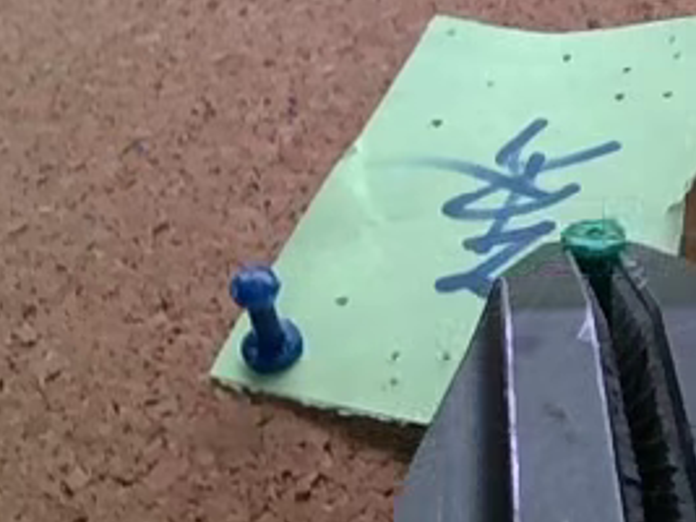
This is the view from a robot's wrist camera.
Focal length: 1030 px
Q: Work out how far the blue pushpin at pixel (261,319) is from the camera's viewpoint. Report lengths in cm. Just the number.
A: 12.5
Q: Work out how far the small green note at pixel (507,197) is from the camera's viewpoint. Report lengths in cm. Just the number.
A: 13.9
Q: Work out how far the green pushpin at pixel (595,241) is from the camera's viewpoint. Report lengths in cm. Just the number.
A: 10.3
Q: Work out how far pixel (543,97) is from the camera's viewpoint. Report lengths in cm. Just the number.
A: 15.1
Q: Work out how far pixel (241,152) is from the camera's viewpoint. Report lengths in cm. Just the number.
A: 15.9
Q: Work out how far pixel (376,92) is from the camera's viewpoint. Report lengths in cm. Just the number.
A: 16.3
